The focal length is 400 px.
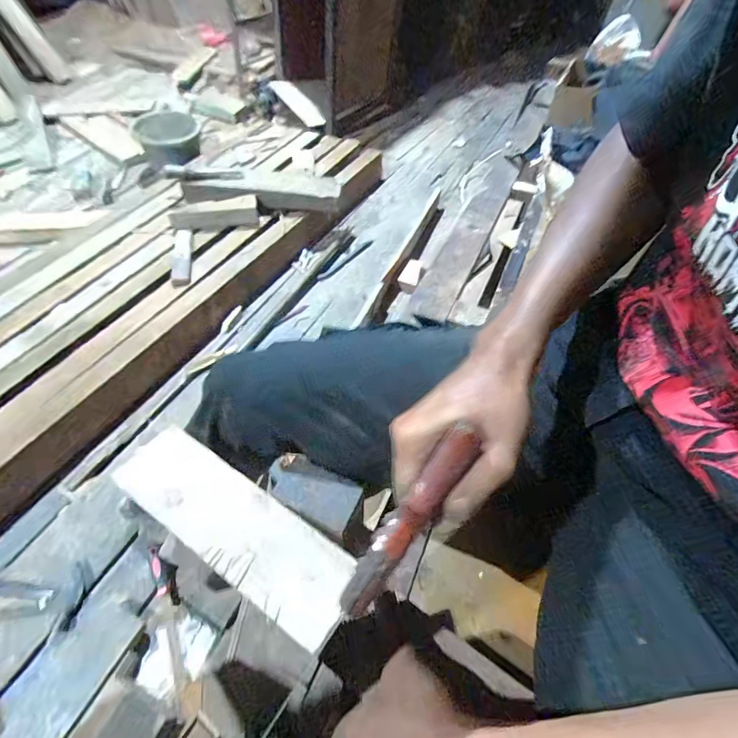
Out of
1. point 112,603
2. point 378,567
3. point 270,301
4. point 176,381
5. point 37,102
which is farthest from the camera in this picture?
point 37,102

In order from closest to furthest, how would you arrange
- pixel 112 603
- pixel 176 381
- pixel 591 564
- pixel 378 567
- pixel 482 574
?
1. pixel 378 567
2. pixel 591 564
3. pixel 482 574
4. pixel 112 603
5. pixel 176 381

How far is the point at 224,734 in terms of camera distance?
69.1 cm

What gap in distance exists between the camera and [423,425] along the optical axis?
26.4cm

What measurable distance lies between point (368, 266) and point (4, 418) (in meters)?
1.064

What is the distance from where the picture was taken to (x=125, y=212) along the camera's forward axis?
4.514 feet

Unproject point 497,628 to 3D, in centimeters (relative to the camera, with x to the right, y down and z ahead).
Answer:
(12.2, 24.6, 37.6)

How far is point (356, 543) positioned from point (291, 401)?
0.169 meters

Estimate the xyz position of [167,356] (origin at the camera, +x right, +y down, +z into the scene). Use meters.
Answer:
(-0.592, -0.036, 1.168)

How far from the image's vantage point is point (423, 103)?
235.7 centimetres

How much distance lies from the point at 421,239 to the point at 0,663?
5.175 feet

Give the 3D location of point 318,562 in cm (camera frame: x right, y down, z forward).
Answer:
(-5.0, 19.2, 39.4)

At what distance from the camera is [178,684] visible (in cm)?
72.3

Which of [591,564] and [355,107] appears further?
[355,107]

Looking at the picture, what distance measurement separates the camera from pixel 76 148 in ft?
6.566

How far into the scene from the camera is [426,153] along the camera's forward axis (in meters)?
2.001

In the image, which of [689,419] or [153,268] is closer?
[689,419]

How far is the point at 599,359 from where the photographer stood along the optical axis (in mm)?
351

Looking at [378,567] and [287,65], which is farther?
[287,65]

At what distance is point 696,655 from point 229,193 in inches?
60.04

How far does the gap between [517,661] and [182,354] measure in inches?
44.58

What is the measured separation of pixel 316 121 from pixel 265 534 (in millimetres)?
2291

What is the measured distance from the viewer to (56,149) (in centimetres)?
198.5
